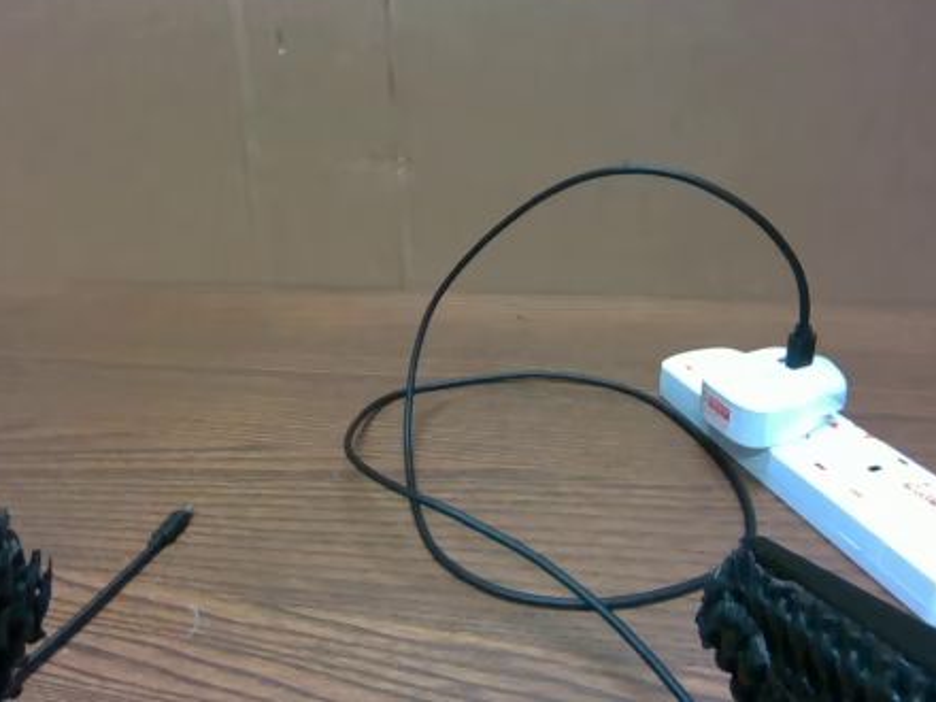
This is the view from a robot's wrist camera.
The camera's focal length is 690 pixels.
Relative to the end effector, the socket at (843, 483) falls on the right.
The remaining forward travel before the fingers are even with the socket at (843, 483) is 0.201 m.
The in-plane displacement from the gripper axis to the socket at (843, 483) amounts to 0.220 m right and 0.143 m down.
